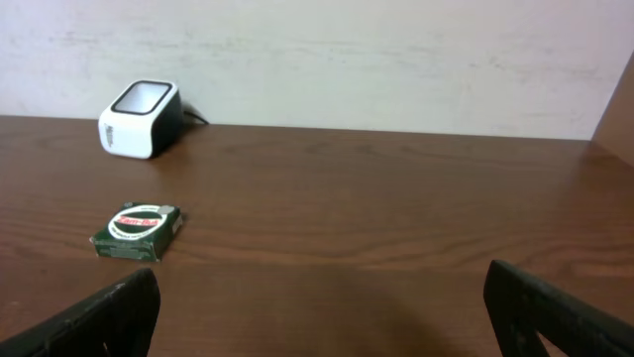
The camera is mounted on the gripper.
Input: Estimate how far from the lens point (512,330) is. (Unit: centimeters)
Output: 8.4 centimeters.
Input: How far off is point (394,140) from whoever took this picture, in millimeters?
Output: 587 millimeters.
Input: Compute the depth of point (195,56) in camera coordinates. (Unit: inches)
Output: 21.7 inches.
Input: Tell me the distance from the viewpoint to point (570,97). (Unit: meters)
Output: 0.588 meters.
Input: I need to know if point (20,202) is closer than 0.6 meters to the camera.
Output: Yes.
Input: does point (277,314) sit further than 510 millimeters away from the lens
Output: No.
